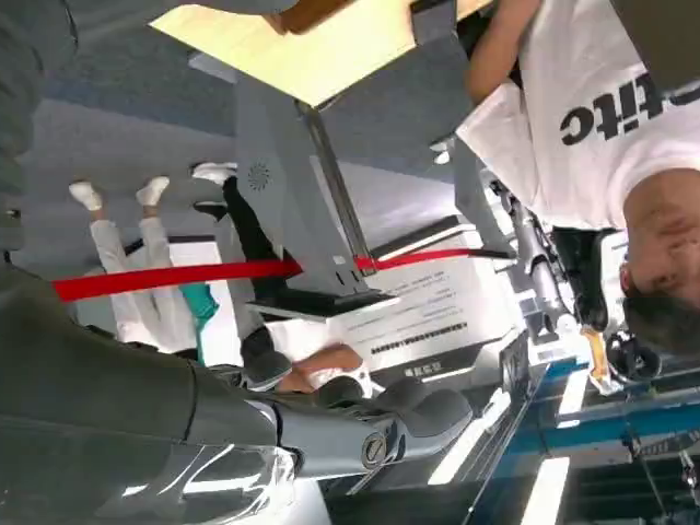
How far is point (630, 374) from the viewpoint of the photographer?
77.84 inches

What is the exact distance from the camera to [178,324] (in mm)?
2329

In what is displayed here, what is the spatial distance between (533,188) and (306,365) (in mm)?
1621

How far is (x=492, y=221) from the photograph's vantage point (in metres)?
3.55

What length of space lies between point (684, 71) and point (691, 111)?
72.0 centimetres

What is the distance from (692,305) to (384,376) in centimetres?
752.4

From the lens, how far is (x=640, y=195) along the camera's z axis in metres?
0.86

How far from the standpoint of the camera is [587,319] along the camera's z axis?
194.2 cm

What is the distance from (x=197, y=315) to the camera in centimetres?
246.0

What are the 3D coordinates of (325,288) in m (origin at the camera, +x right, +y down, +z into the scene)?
(-0.077, 0.080, 1.478)

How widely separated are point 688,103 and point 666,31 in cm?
72.0

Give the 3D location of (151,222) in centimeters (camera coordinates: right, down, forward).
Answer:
(-108.6, -21.8, 257.2)

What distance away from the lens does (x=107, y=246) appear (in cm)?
244.1

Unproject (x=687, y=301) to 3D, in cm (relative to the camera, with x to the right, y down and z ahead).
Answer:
(53.7, 6.2, 75.2)

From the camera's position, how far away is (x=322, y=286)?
58.39 inches

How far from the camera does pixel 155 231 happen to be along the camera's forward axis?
2561mm

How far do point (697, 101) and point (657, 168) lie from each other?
12.6cm

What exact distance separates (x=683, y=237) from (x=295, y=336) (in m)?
1.83
